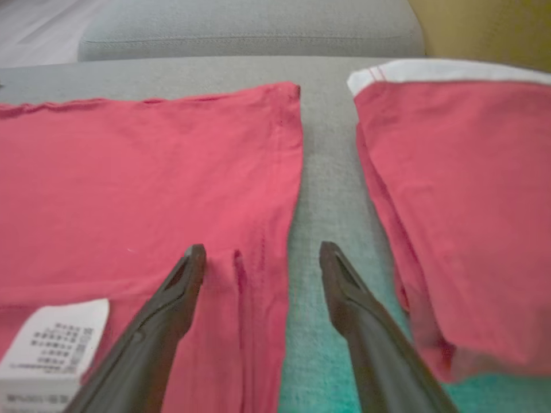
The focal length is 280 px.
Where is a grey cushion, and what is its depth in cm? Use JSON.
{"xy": [139, 29], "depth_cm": 40.6}
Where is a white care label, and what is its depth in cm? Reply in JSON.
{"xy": [44, 363], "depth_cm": 8.7}
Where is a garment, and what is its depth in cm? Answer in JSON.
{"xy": [59, 197], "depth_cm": 14.8}
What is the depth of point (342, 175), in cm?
15.4
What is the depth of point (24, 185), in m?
0.154
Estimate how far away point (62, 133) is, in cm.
18.1
